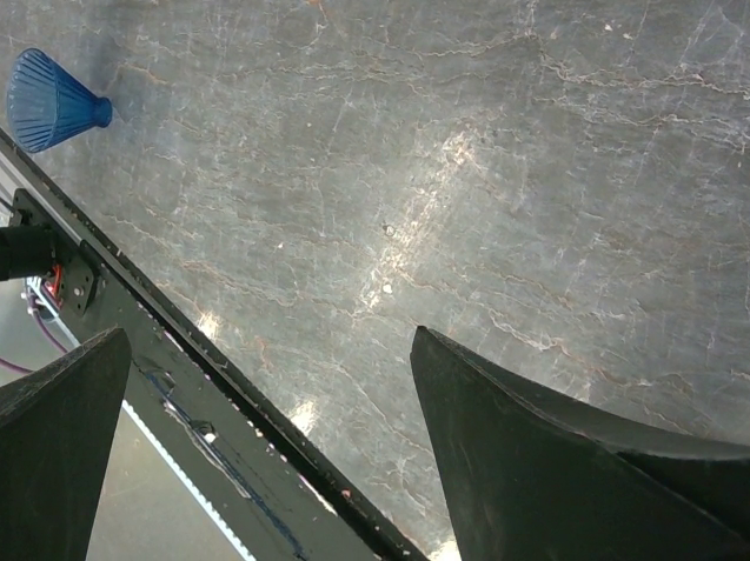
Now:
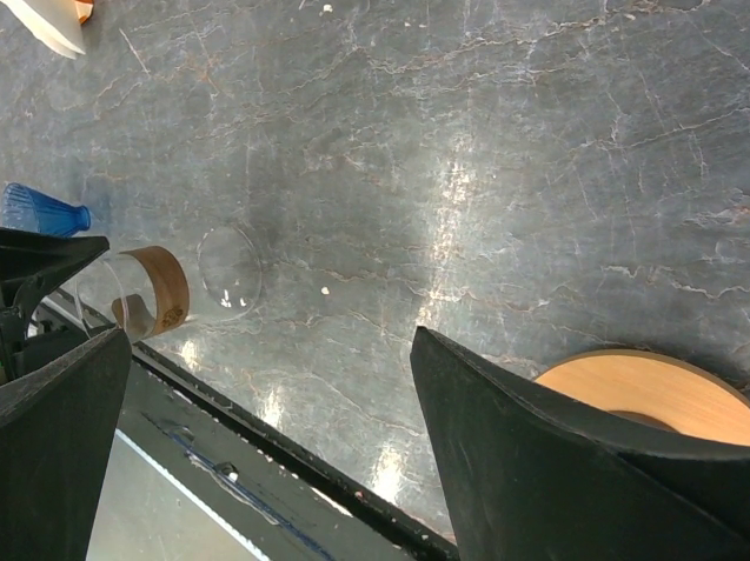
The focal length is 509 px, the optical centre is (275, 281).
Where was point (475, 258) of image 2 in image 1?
[583, 313]
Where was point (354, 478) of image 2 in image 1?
[351, 479]
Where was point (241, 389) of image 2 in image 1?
[248, 356]
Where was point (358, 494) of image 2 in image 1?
[346, 493]
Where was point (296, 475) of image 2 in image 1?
[284, 458]
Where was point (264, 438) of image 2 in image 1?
[255, 408]
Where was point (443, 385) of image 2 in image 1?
on the gripper
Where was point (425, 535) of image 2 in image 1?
[407, 551]
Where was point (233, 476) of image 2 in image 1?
[210, 437]
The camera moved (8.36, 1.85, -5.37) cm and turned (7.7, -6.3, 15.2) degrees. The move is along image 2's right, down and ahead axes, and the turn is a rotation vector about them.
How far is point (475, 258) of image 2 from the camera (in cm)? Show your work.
Same point in image 1: (583, 313)
Lens distortion: small
Without the rotation = (583, 313) rotated by (-7.7, 6.3, -15.2) degrees = (674, 290)
Parallax in x = 674 - 475 = 199 px
Pixels from centre = 674 - 275 = 399 px
Depth = (focal length · move right - pixels from centre · move ahead) / parallax = (509 · 8.36 - 399 · (-5.37)) / 199 = (4255.24 - (-2142.63)) / 199 = 6397.87 / 199 = 32.2 cm
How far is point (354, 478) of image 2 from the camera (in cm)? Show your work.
Same point in image 1: (351, 479)
Lens distortion: small
Without the rotation = (351, 479) rotated by (-7.7, 6.3, -15.2) degrees = (480, 531)
Parallax in x = 480 - 354 = 126 px
Pixels from centre = 480 - 275 = 205 px
Depth = (focal length · move right - pixels from centre · move ahead) / parallax = (509 · 8.36 - 205 · (-5.37)) / 126 = (4255.24 - (-1100.85)) / 126 = 5356.09 / 126 = 42.5 cm
